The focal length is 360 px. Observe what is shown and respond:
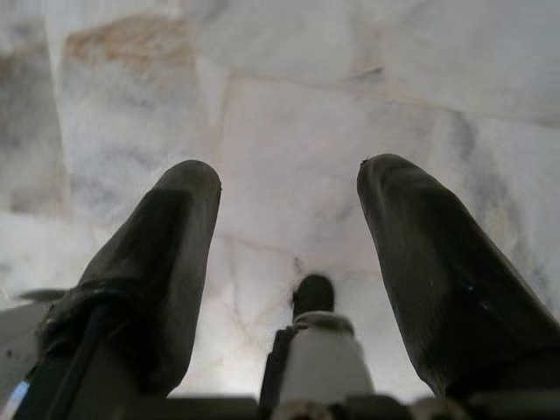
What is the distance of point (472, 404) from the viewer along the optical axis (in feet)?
0.19

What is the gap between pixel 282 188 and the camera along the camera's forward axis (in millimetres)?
646

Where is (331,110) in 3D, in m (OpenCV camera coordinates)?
(0.094, -0.174, 0.636)

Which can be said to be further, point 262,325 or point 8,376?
point 262,325

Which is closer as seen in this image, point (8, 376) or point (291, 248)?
point (8, 376)

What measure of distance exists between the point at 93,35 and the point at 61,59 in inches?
3.32

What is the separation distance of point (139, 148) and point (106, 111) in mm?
106

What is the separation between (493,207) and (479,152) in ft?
0.32

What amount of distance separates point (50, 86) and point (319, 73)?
55.7cm

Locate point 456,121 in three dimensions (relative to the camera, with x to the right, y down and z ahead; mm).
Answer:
(307, -148, 606)

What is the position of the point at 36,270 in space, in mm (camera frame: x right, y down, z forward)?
(-504, 134, 723)

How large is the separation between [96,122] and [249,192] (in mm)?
348

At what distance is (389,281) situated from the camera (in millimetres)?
84

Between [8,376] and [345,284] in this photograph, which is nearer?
[8,376]

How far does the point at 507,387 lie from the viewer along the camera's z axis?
0.205ft

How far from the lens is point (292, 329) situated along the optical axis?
34.7 cm

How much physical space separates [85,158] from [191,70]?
27.9 cm

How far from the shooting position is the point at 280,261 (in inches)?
25.34

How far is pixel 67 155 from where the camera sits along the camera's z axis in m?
0.71

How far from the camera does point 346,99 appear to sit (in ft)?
2.08

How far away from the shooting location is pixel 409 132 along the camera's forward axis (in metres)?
0.62
